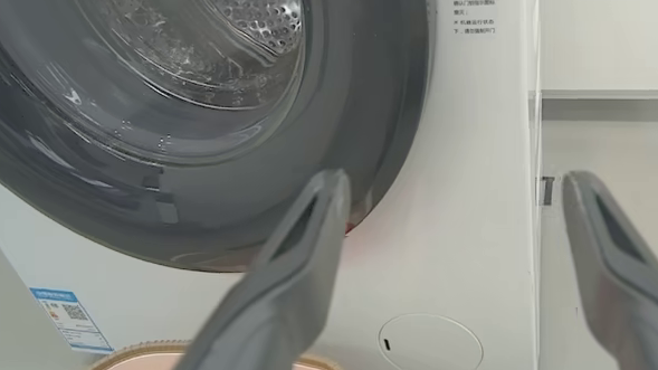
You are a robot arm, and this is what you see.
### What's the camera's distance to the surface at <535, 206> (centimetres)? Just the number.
45.1

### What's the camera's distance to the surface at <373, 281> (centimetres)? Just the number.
53.3

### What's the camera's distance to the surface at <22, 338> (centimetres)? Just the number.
87.4

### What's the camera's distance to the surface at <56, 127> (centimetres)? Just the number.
55.2

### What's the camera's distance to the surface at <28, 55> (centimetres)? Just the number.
54.1

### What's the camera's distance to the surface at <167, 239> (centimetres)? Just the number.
52.1

